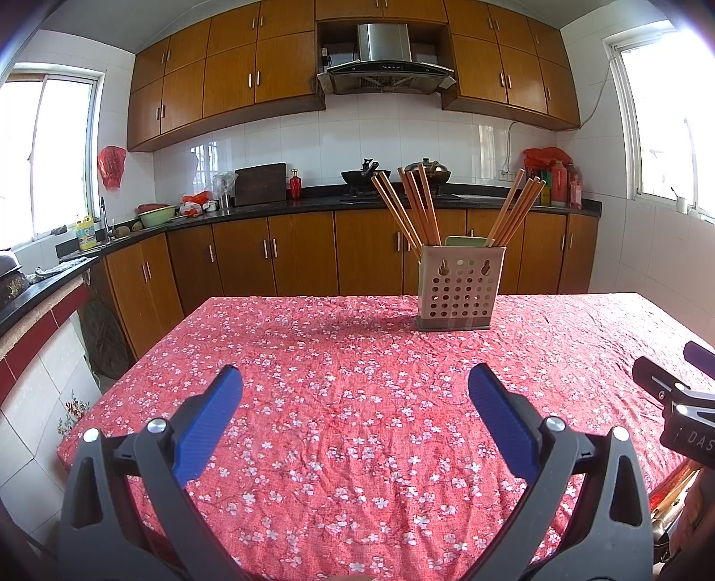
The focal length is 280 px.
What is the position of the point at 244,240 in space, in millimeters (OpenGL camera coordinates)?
(-669, 309, -1534)

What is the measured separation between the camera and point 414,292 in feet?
5.438

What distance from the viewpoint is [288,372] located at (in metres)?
0.354

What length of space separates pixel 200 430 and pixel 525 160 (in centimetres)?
248.5

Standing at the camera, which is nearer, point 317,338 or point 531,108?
point 317,338

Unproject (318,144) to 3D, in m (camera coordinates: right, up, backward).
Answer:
(-0.285, 1.108, -1.841)

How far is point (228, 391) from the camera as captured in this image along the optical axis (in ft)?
0.309

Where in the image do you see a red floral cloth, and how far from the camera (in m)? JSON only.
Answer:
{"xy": [358, 402], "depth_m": 0.299}

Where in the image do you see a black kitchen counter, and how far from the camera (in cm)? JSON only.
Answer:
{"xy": [313, 203], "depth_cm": 154.8}

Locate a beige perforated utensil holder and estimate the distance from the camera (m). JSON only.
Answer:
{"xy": [460, 288], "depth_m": 0.409}

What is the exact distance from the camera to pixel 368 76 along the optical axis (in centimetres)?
134.7

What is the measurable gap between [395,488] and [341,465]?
55mm

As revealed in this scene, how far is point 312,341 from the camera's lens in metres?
0.427

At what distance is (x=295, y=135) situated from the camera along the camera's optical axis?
1814 millimetres

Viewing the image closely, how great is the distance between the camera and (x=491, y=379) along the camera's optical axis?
0.295ft

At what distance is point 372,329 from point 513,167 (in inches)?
85.94

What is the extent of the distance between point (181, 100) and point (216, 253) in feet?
4.104

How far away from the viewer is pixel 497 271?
393mm

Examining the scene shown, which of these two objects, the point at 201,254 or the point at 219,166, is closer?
the point at 201,254

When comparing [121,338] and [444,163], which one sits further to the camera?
[444,163]
